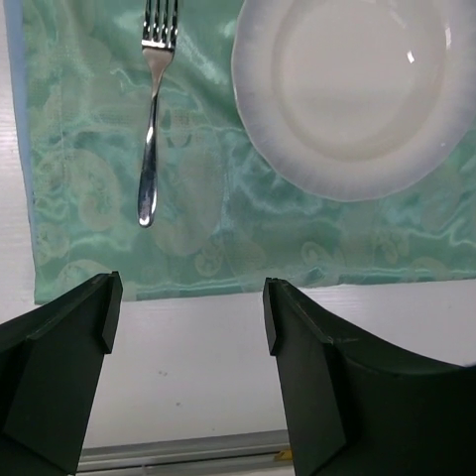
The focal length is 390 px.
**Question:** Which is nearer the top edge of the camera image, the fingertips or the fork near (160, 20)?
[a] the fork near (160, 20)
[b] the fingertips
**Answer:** a

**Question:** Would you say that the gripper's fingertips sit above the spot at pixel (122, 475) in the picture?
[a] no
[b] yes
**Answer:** b

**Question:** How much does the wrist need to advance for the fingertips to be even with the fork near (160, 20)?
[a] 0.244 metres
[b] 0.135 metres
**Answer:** a

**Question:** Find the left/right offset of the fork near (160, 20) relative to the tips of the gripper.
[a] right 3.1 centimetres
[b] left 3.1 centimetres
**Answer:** b

